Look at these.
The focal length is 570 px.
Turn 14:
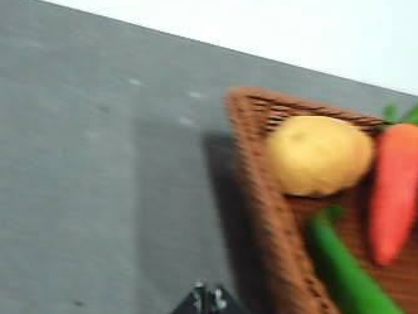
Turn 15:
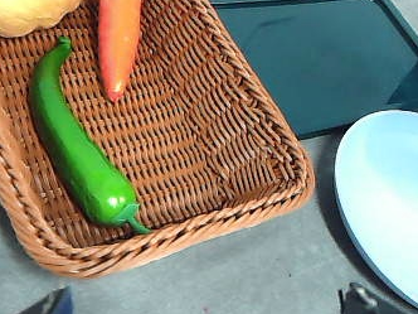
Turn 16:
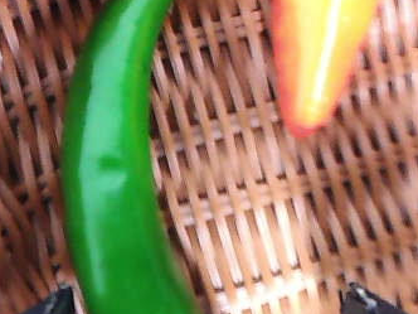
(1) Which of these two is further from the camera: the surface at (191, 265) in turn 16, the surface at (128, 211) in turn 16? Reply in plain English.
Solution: The surface at (191, 265) in turn 16 lies farther out.
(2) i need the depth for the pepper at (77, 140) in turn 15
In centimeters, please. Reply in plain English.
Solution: Around 35.8 cm.
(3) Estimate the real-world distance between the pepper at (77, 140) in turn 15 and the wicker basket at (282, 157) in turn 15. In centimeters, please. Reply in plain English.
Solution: Roughly 13.6 cm.
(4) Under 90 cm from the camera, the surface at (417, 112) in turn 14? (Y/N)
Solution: Y
